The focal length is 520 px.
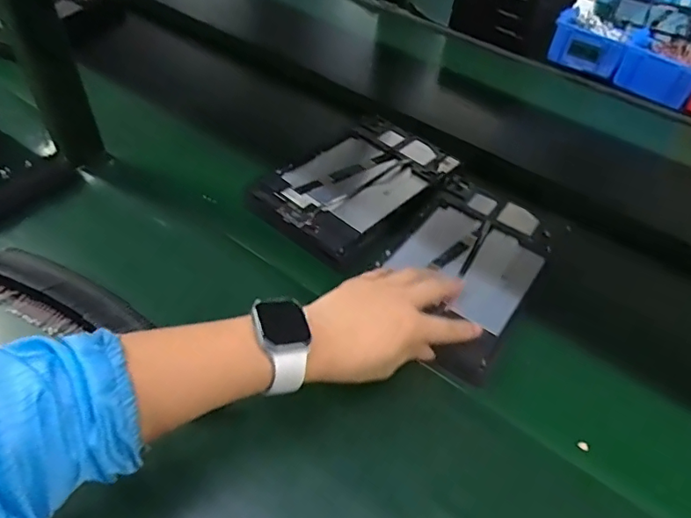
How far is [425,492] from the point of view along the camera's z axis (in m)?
0.402

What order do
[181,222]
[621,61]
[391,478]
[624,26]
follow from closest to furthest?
[391,478], [181,222], [621,61], [624,26]

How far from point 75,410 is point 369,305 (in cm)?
22.2

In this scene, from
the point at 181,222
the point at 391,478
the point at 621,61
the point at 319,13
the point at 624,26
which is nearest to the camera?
the point at 391,478

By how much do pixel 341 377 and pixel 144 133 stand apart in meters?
0.499

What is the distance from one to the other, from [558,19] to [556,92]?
147mm

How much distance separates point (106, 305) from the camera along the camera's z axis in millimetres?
464

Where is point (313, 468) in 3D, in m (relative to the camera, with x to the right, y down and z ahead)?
(-0.026, 0.170, 0.419)

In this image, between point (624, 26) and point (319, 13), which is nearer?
point (624, 26)

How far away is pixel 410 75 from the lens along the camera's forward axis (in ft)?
3.586

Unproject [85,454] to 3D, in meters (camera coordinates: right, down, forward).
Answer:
(-0.147, 0.111, 0.292)

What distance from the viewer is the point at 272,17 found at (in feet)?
7.262

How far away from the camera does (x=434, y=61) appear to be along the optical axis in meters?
1.034

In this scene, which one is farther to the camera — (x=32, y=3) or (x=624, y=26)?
(x=624, y=26)

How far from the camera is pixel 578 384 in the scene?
47.9 centimetres

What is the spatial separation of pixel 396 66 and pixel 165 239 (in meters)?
0.724

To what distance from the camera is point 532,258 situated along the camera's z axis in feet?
1.785

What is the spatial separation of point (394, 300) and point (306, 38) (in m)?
1.963

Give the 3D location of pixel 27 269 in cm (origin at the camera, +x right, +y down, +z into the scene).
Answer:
(-29.7, 1.0, 48.2)

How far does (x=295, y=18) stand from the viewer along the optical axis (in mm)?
2132

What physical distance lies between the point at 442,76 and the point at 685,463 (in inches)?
32.89

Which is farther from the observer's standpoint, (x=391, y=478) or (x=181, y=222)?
(x=181, y=222)

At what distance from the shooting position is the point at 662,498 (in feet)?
1.335
